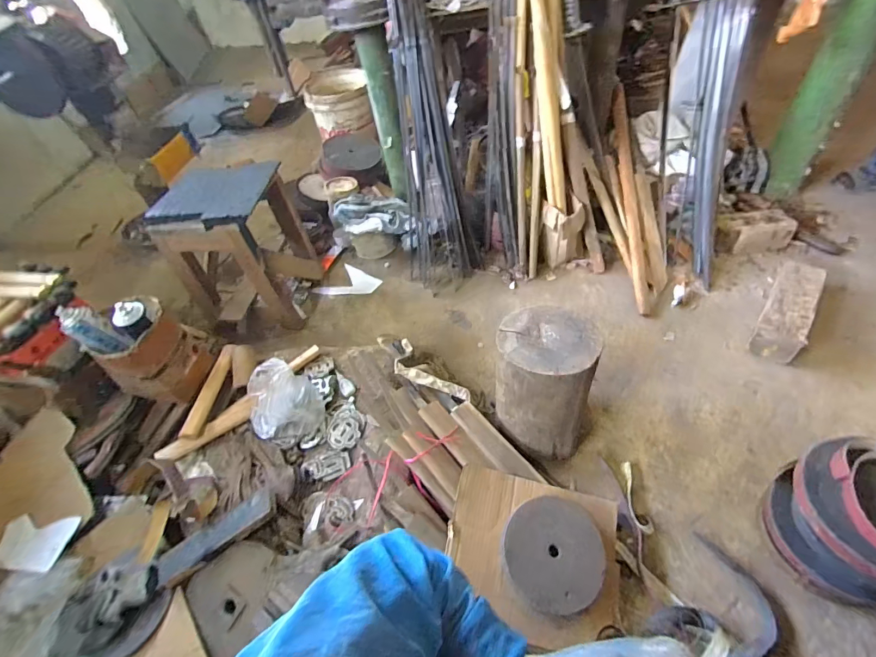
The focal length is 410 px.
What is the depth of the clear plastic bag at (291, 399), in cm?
96.8
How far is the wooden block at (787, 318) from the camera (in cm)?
109.8
